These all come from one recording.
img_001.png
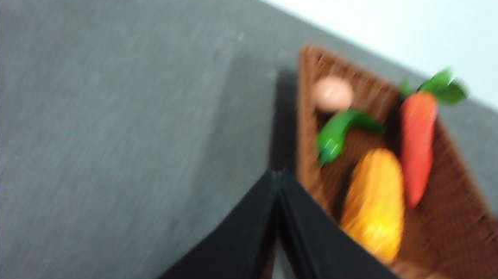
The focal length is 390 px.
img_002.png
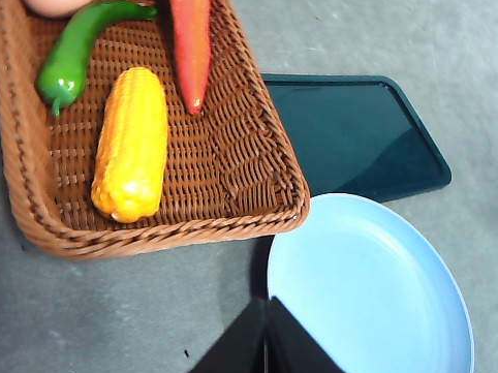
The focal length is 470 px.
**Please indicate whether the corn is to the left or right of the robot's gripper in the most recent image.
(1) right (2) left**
2

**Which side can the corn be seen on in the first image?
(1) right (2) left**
1

